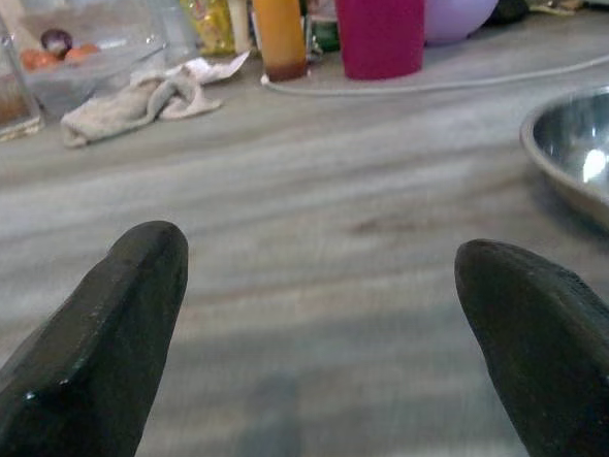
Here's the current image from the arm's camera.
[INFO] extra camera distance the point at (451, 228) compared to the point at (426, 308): 4.0 cm
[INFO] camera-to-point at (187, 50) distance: 66.3 cm
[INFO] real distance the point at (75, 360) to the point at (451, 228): 17.4 cm
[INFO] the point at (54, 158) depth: 37.3 cm
